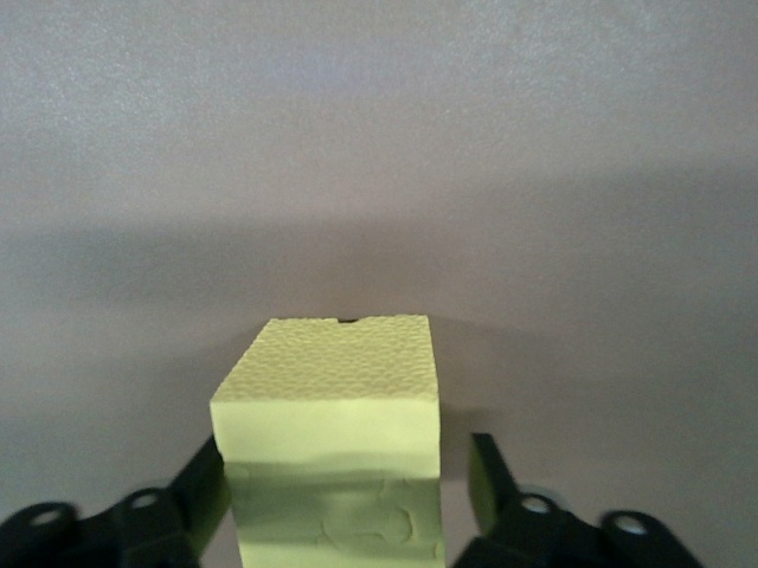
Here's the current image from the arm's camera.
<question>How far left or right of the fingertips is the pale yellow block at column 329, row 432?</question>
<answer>Left 0.3 cm.</answer>
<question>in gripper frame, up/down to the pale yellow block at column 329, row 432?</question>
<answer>Up 3.0 cm.</answer>
